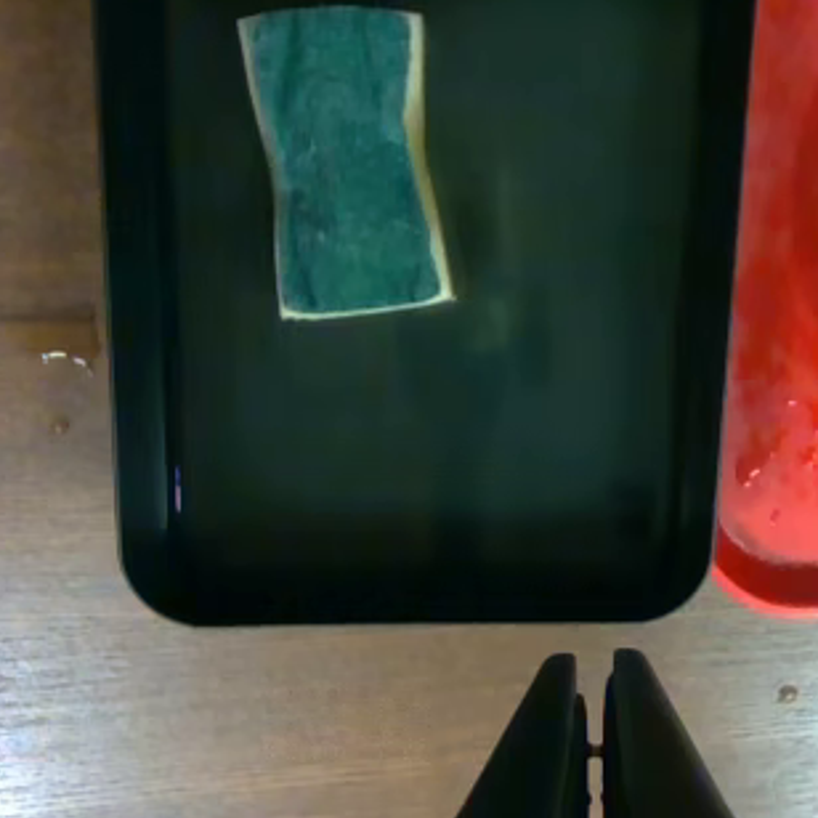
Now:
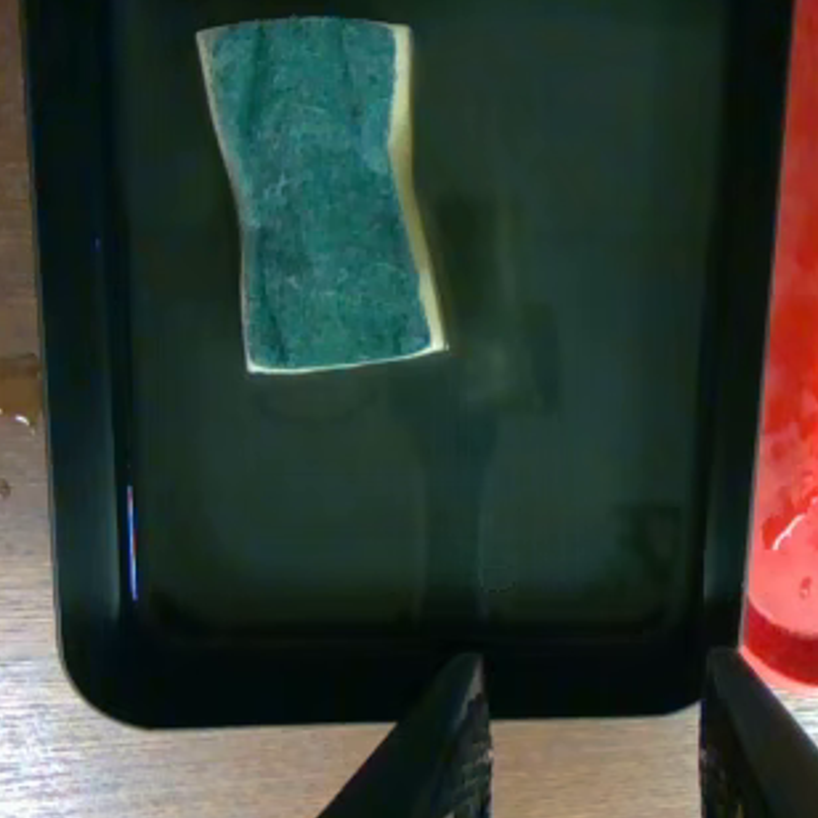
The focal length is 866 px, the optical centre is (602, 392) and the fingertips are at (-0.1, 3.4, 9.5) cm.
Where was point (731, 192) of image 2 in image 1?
[704, 163]
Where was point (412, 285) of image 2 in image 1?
[425, 241]
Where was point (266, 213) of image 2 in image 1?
[298, 178]
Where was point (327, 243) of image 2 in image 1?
[352, 202]
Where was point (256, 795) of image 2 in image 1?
[283, 702]
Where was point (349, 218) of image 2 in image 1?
[370, 182]
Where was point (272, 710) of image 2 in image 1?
[300, 613]
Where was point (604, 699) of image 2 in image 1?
[591, 610]
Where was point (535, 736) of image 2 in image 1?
[533, 637]
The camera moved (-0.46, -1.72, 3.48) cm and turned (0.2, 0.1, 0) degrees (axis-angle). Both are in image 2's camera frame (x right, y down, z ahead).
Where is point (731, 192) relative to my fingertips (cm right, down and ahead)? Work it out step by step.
In image 1: (704, 163)
Lens distortion: small
With the camera's turn undone = (704, 163) rotated by (-0.2, -0.1, 0) degrees = (702, 166)
Shift in x = 702 - 731 = -29 px
Pixels from centre = 702 - 602 = 100 px
Depth = (focal length * move right - pixels from centre * move ahead) / shift = (866 * (-0.46) - 100 * 3.48) / (-29) = (-398.36 - 348) / (-29) = -746.36 / (-29) = 25.7 cm
Right of the camera = (x - centre x) * depth / focal length = (731 - 602) * 25.7 / 866 = 3.8 cm
Down from the camera = (y - centre y) * depth / focal length = (192 - 392) * 25.7 / 866 = -5.9 cm
Offset = (right, down, depth) - fingertips = (3.8, -5.9, 25.7) - (-0.1, 3.4, 9.5) = (3.9, -9.3, 16.2) cm
Between the fingers? no
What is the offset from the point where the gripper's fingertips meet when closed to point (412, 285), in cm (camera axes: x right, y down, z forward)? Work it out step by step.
In image 1: (425, 241)
Lens distortion: small
With the camera's turn undone = (425, 241) rotated by (-0.2, -0.1, 0) degrees = (424, 244)
Shift in y = 244 - 285 = -41 px
Pixels from centre = 244 - 392 = -148 px
Depth = (focal length * move down - pixels from centre * move ahead) / shift = (866 * (-1.72) - (-148) * 3.48) / (-41) = (-1489.52 - (-515.04)) / (-41) = -974.48 / (-41) = 23.8 cm
Right of the camera = (x - centre x) * depth / focal length = (412 - 602) * 23.8 / 866 = -5.2 cm
Down from the camera = (y - centre y) * depth / focal length = (285 - 392) * 23.8 / 866 = -2.9 cm
Offset = (right, down, depth) - fingertips = (-5.2, -2.9, 23.8) - (-0.1, 3.4, 9.5) = (-5.1, -6.3, 14.3) cm
Between the fingers? no
